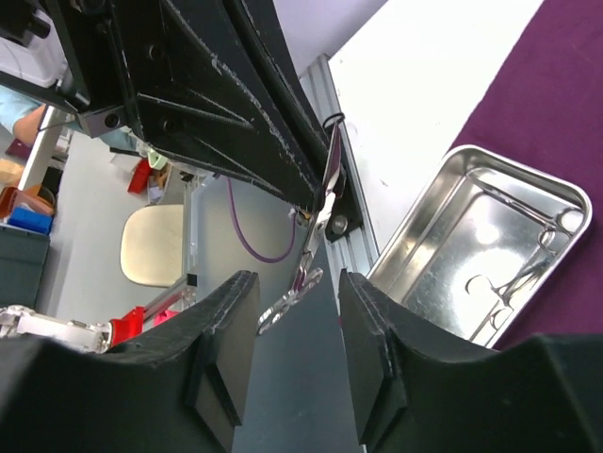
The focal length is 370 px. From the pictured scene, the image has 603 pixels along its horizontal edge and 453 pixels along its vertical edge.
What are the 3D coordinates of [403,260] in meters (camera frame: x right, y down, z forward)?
(0.131, 0.044, 0.466)

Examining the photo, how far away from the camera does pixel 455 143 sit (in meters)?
0.453

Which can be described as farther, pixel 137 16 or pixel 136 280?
pixel 136 280

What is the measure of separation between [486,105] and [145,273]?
1.179m

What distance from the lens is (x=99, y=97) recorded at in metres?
0.146

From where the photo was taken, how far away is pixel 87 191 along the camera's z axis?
2.469 meters

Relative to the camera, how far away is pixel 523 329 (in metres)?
0.349

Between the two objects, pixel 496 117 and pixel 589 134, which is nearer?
pixel 589 134

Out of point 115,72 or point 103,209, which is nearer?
point 115,72

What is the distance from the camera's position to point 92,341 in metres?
0.943

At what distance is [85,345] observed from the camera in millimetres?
932

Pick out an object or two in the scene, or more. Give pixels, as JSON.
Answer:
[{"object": "ring handles", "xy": [303, 281]}]

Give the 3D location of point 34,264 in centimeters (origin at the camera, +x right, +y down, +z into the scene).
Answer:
(-144.7, 21.5, 200.1)

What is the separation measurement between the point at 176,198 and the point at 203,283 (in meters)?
1.546

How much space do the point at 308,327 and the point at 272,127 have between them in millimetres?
483

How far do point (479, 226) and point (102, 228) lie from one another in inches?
98.28

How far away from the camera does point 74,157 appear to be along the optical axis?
8.293 ft

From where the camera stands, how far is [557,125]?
373 millimetres
